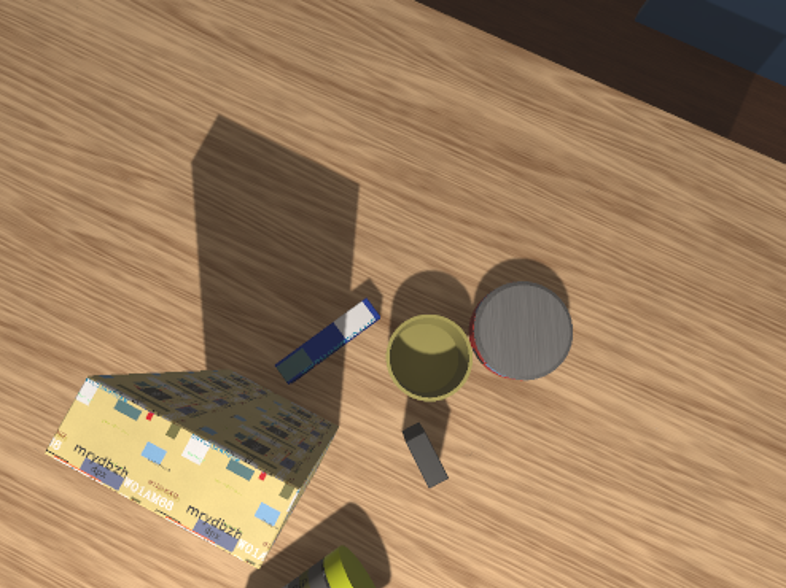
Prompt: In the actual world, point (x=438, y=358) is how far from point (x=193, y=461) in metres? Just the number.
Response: 0.275

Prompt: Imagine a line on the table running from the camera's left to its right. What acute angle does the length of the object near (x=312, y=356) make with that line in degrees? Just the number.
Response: 37

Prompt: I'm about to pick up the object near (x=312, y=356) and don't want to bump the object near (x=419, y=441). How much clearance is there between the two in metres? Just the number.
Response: 0.092

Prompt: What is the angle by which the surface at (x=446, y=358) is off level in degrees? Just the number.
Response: 0

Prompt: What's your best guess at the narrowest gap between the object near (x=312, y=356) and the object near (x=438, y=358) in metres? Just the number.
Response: 0.019

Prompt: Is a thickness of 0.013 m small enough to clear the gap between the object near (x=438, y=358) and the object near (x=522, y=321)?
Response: nope

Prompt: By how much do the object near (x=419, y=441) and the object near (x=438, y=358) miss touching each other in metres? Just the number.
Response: 0.022

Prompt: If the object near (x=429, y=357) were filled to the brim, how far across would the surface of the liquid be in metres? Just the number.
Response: 0.064

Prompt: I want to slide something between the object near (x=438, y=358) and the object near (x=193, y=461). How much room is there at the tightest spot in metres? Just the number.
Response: 0.063

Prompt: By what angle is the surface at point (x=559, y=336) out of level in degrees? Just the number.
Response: 0

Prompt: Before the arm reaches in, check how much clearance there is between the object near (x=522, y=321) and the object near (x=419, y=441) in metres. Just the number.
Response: 0.076

